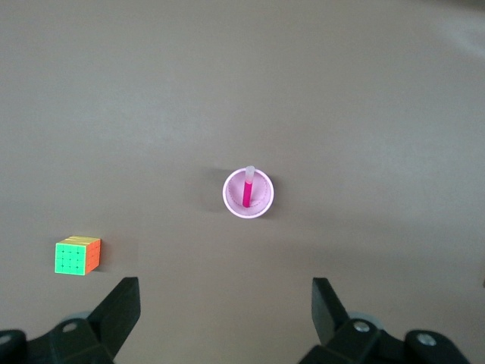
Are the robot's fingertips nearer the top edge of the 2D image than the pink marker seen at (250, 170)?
No.

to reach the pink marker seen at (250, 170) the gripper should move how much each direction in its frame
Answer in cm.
2.0 cm to the right, 5.7 cm up and 35.4 cm forward to reach the pink marker seen at (250, 170).

